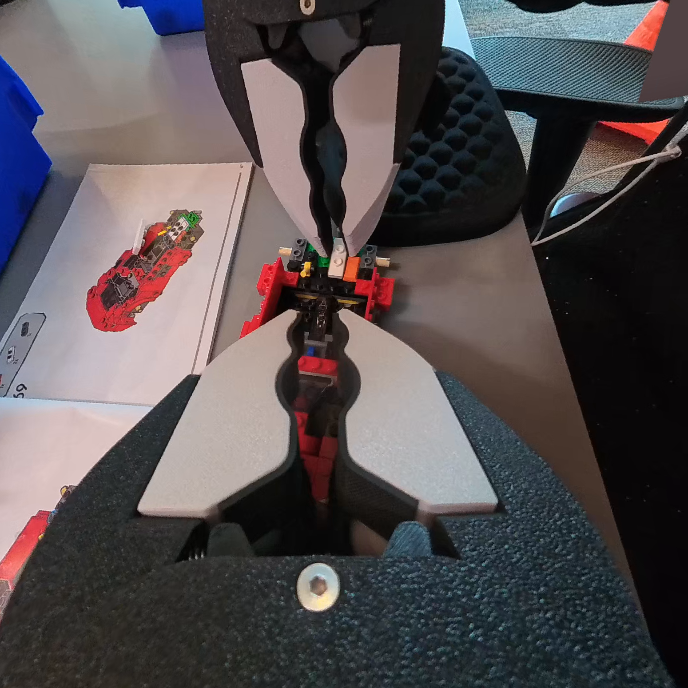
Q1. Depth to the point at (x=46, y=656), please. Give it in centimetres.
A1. 4.3 centimetres

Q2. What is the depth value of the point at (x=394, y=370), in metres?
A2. 0.097 metres

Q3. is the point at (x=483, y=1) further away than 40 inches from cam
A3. Yes

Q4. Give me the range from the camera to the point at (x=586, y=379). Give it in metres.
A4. 0.187 metres

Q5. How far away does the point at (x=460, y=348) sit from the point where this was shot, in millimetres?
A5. 191 millimetres

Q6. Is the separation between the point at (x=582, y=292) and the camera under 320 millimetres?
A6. Yes

